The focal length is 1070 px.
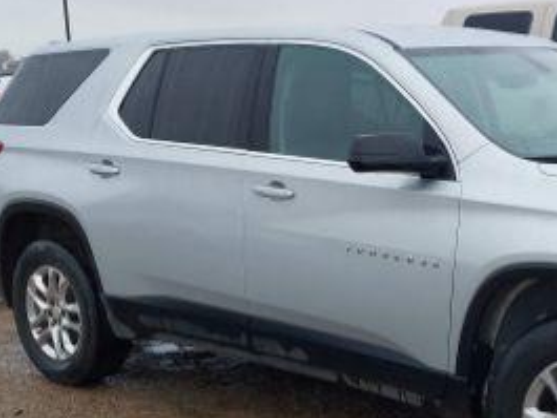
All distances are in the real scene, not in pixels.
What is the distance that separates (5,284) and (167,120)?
1.66 meters

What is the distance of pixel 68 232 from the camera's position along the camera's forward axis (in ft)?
19.0

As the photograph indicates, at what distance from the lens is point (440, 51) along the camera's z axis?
15.0 ft

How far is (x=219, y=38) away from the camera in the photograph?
5158 millimetres

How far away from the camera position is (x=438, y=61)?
4.47 m

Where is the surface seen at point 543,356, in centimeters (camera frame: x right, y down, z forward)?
(93, 52, 366)

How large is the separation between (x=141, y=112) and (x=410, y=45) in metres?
1.49

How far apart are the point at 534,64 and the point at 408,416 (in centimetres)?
177

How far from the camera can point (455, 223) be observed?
3941mm

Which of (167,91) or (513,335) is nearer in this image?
(513,335)

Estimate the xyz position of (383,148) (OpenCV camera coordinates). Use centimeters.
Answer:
(38, -22, 387)

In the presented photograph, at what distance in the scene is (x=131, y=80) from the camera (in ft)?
18.0

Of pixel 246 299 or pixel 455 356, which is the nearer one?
pixel 455 356

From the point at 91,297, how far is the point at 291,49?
1.73 meters

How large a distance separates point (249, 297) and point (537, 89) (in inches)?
61.0

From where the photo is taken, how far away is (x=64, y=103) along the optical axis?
5.79m

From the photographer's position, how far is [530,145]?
4097 mm

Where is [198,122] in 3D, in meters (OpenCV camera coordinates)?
(-0.36, -0.40, 5.06)

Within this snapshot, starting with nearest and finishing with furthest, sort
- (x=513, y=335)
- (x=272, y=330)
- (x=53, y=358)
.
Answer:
(x=513, y=335), (x=272, y=330), (x=53, y=358)

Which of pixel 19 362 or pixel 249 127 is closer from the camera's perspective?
pixel 249 127

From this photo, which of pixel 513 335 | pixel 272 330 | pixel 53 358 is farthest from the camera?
pixel 53 358

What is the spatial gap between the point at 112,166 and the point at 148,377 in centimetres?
132

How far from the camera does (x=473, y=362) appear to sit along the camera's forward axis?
4.01 m
